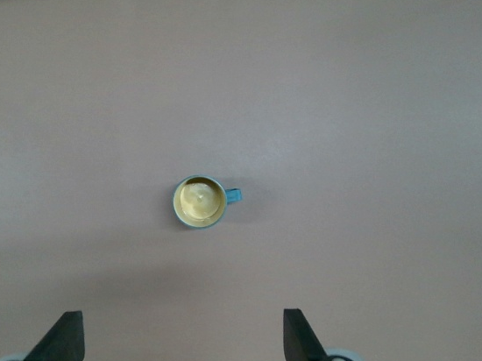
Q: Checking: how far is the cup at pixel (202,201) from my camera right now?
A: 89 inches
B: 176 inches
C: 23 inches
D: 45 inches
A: C: 23 inches
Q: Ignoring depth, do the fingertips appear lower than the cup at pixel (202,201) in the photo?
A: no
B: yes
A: B: yes
